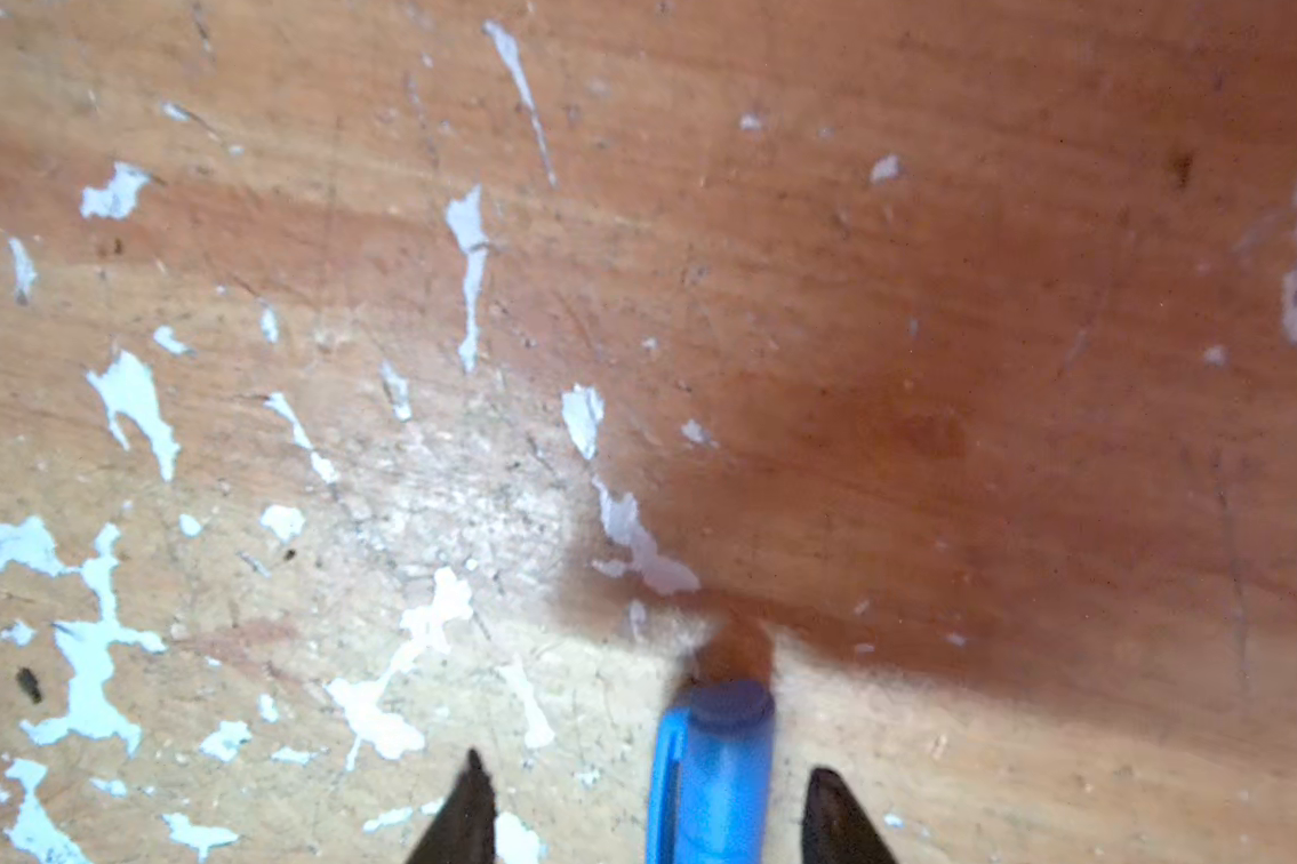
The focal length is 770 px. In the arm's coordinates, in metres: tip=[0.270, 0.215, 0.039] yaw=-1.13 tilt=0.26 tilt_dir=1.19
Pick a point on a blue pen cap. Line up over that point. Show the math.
Blue pen cap: pixel (715, 730)
Where the gripper would land: (666, 691)
Gap right in the picture ≈ 0.008 m
Gap up in the picture ≈ 0.001 m
Picture right, in the arm's axes = (cos(yaw), sin(yaw)) = (cos(-1.13), sin(-1.13)) = (0.427, -0.904)
Picture up, in the arm's axes = (-sin(yaw), cos(yaw)) = (0.904, 0.427)
Move = gap right × picture right + gap up × picture up = 0.008 × (0.427, -0.904) + 0.001 × (0.904, 0.427) = (0.004, -0.007) m
Goal = tip + move = (0.270, 0.215) + (0.004, -0.007) = (0.274, 0.208) m
Distance to move = √(0.004² + (-0.007)²) = 0.008 m
Lined up before moving (within 0.02 m)? 0.008 < 0.02, so yes
